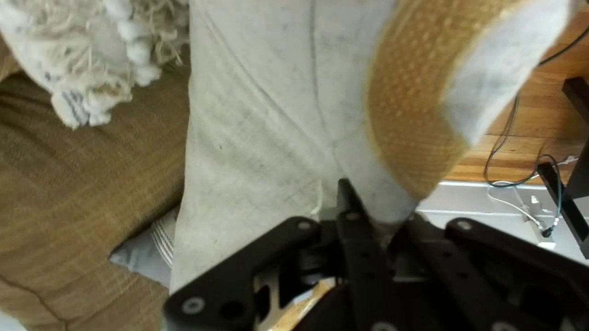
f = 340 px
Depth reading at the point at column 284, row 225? The depth is 4.7 inches.
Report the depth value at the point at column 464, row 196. Around 65.8 inches.
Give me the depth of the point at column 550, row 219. About 62.1 inches from the camera.
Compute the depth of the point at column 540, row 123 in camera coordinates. Its depth is about 54.1 inches.
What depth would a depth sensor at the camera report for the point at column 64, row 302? Close to 22.3 inches.
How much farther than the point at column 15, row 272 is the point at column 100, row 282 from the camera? Close to 3.2 inches.
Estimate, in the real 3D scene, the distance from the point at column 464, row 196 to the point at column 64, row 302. Around 64.7 inches, point to point.
